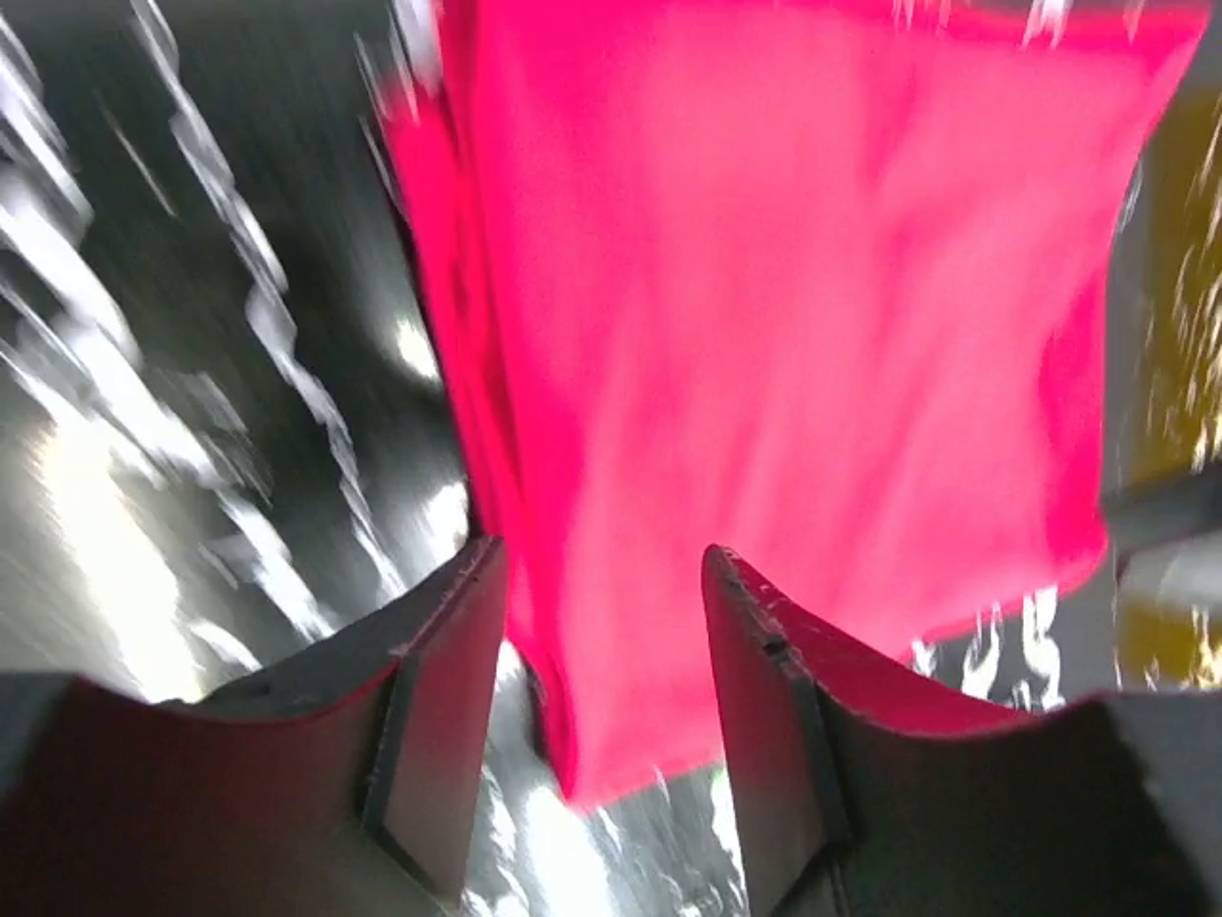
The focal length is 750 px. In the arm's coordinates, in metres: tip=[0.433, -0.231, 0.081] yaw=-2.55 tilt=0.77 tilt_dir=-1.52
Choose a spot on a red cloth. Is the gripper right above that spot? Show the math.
Red cloth: at (766, 258)
Where the gripper would land: (509, 492)
Offset right in the image: about 0.073 m
Offset up in the image: about 0.063 m
Image right, in the arm's axes = (cos(yaw), sin(yaw)) = (cos(-2.55), sin(-2.55)) = (-0.830, -0.558)
Image up, in the arm's axes = (-sin(yaw), cos(yaw)) = (0.558, -0.830)
Move = offset right * image right + offset up * image up = 0.073 * (-0.830, -0.558) + 0.063 * (0.558, -0.830) = (-0.025, -0.093) m
Goal = tip + move = (0.433, -0.231) + (-0.025, -0.093) = (0.408, -0.324) m
Length of the move = sqrt((-0.025)^2 + (-0.093)^2) = 0.096 m
Lined up (within 0.02 m)? 0.096 >= 0.02, so no
